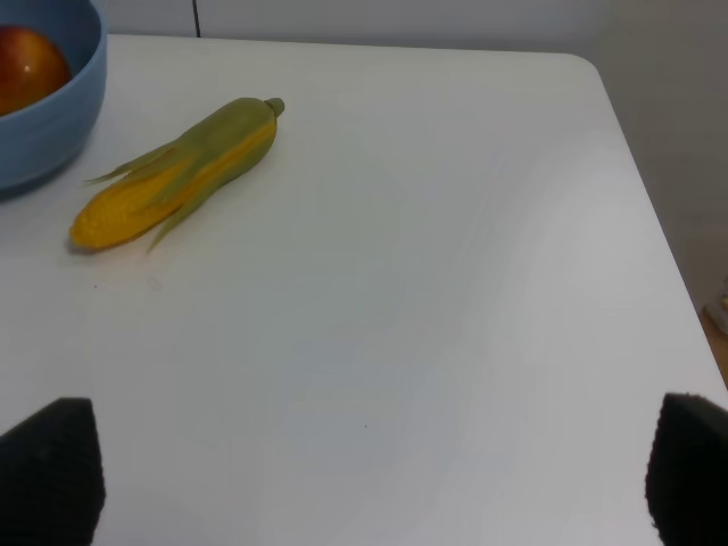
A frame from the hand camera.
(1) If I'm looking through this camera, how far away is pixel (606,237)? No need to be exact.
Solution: 21 inches.
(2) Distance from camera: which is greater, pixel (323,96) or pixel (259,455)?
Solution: Pixel (323,96) is more distant.
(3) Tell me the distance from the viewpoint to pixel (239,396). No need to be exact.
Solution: Estimated at 17 inches.
